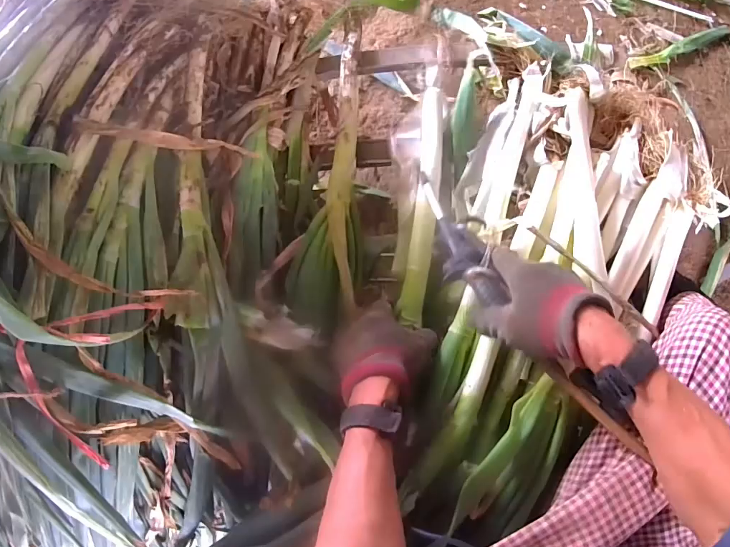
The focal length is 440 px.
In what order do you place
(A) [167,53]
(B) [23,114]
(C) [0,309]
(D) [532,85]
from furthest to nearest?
(D) [532,85], (A) [167,53], (B) [23,114], (C) [0,309]

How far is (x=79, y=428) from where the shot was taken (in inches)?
13.49

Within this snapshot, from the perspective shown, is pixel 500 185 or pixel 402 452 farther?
pixel 500 185

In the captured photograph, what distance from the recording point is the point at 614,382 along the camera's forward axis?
295mm

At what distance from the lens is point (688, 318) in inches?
13.21

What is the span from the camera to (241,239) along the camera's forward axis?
1.799ft

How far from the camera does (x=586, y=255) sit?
445 mm

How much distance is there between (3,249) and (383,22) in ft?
3.28

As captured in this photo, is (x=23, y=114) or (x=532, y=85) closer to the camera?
(x=23, y=114)

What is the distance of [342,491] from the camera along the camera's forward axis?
1.081ft

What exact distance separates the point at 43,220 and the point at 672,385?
0.58 m

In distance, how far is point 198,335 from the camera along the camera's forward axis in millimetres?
443

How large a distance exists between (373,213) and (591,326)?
0.63 meters

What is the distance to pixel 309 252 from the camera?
55.8 cm

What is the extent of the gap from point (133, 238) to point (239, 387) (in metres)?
0.21

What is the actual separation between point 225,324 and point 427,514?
317 millimetres

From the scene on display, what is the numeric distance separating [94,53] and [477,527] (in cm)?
71.9

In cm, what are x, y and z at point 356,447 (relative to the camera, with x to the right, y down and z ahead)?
(-0.8, 15.0, 35.8)

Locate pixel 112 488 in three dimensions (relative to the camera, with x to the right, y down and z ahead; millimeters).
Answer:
(-283, 231, 384)

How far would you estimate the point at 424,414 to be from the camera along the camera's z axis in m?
0.45

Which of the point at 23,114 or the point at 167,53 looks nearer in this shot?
the point at 23,114

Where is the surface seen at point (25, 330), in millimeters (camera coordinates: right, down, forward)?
(-297, 42, 297)

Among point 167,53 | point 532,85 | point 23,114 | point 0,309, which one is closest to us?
point 0,309
